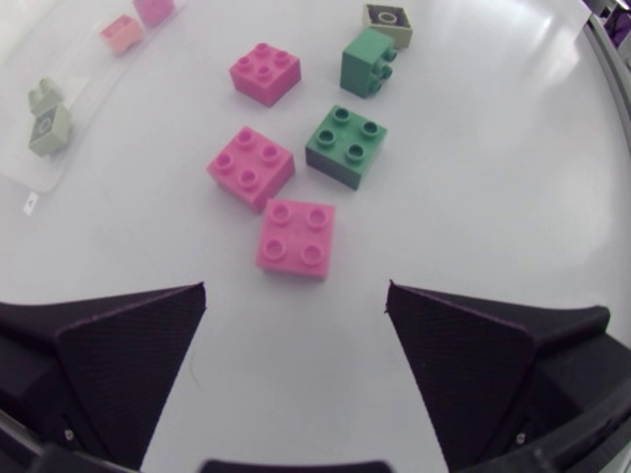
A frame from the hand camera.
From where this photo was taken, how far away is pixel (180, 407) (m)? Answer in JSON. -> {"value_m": 0.126}
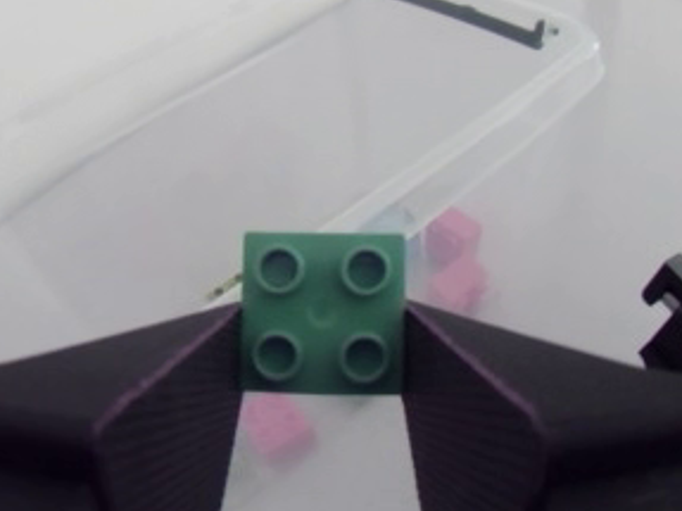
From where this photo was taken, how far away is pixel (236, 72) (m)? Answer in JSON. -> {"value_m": 0.276}
